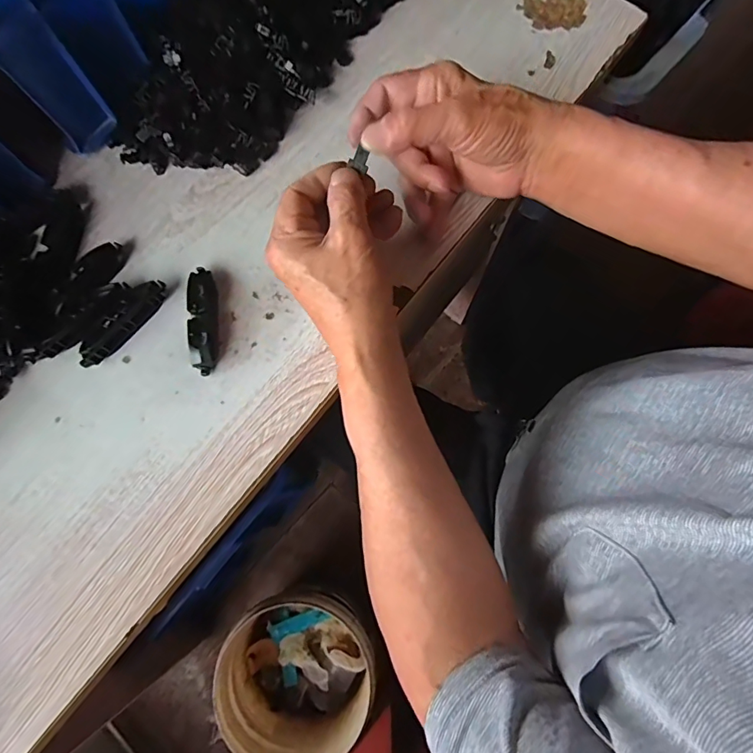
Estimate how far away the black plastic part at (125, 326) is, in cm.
35.3
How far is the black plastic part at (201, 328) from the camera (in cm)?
35.4
